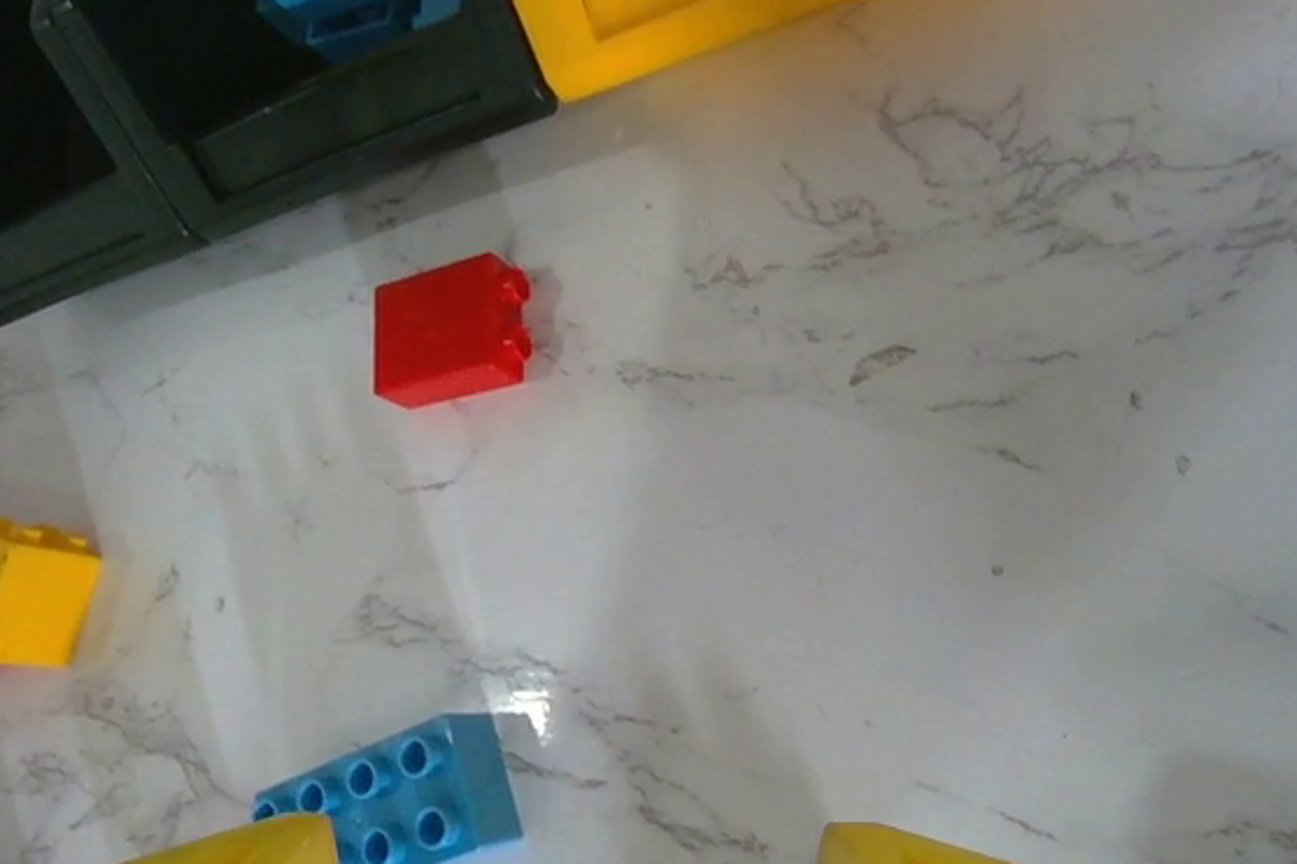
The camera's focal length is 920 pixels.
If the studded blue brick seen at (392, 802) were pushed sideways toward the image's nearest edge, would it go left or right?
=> left
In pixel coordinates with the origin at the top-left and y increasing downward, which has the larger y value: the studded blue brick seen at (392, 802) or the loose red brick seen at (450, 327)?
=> the studded blue brick
